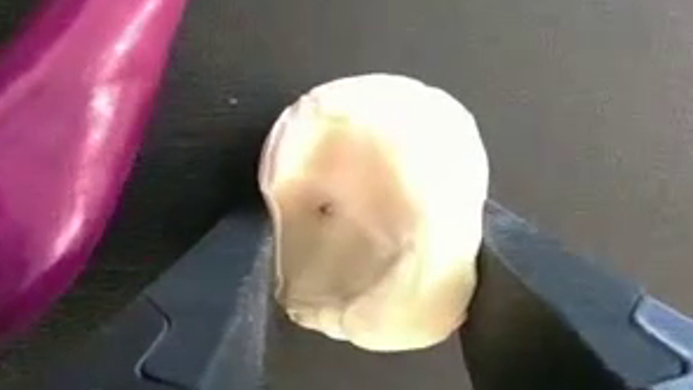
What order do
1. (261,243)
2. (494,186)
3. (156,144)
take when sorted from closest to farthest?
(261,243) < (156,144) < (494,186)

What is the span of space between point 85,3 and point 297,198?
36 mm

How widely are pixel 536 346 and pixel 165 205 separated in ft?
0.200

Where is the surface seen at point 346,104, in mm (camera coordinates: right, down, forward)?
(0, -11, 96)

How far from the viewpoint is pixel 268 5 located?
120 millimetres

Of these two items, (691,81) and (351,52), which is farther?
(691,81)

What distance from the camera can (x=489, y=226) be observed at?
0.318 ft

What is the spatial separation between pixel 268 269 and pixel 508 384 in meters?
0.030

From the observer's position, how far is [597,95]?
0.140 m

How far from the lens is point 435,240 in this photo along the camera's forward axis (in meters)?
0.094

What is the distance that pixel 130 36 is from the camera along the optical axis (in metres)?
0.093

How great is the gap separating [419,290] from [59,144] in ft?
0.155

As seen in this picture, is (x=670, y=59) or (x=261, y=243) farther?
(x=670, y=59)

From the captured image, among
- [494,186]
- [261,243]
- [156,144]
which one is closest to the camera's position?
[261,243]

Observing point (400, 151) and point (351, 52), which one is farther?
point (351, 52)

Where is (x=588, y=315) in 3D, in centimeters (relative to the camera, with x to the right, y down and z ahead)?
(2.2, 1.1, 7.4)

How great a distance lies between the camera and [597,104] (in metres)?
0.140

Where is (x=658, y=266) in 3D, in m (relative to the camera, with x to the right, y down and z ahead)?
(0.059, 0.013, 0.149)

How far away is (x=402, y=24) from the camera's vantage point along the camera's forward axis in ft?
0.416

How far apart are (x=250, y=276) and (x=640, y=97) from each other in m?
0.093

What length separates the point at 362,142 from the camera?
94 millimetres

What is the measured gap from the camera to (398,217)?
0.306 feet

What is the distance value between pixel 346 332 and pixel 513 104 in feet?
0.184
